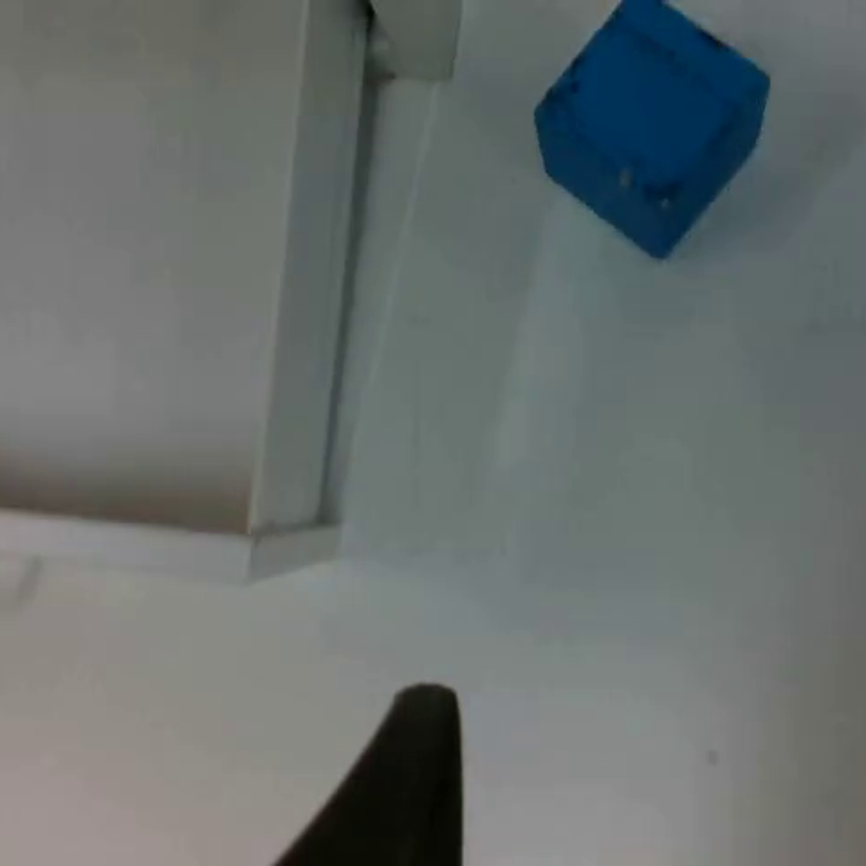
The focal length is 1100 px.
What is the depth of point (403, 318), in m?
0.361
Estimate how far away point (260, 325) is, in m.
0.367
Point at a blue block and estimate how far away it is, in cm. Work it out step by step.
Position in the image: (650, 125)
Opposite edges: (586, 204), (715, 37)
Apparent span = sqrt((715 - 586)**2 + (204 - 37)**2) = 211 px
Real span ~ 6.3 cm
Depth = focal length * real span / apparent span = 1100 * 6.3 / 211 = 32.8 cm
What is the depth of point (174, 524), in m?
0.361
